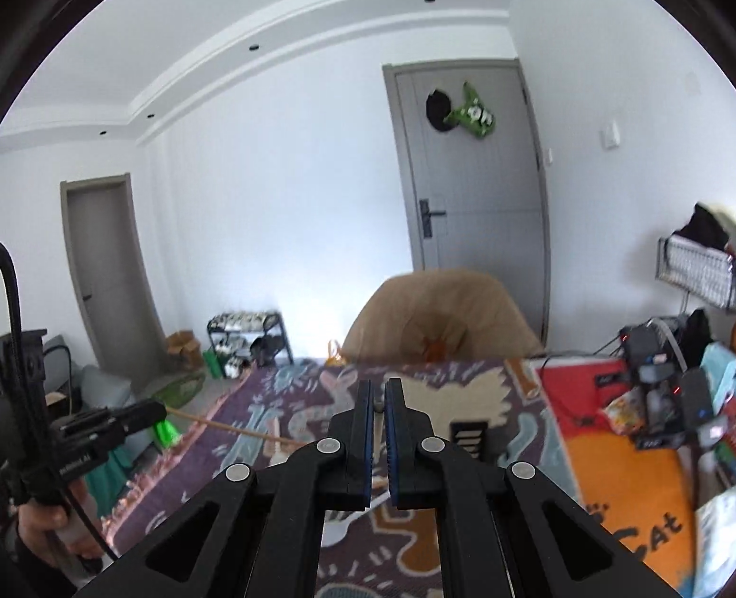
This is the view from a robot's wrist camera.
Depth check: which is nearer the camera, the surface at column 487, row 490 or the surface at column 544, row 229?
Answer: The surface at column 487, row 490
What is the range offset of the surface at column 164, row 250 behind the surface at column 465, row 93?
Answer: 0.88 metres
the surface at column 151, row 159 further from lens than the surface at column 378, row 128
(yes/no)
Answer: Yes
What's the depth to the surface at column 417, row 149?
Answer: 1.58 metres
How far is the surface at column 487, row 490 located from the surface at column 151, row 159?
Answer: 3.17 metres
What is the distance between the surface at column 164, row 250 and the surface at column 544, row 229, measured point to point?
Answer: 3.08 metres
